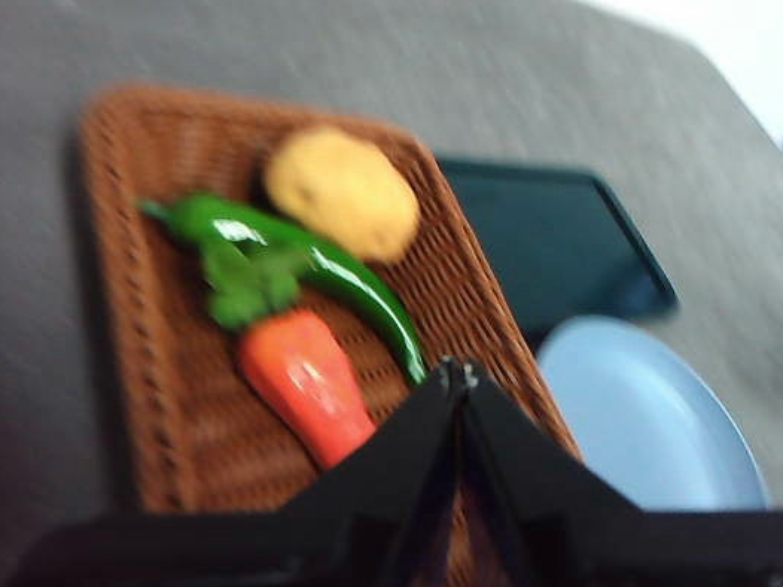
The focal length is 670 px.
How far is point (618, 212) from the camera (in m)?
0.627
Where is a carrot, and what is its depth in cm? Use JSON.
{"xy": [305, 383], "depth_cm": 29.3}
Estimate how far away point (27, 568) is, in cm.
5.2
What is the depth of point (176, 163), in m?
0.349
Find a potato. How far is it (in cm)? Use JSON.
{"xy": [343, 192], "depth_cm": 34.6}
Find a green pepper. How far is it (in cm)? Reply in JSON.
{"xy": [335, 271], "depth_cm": 34.9}
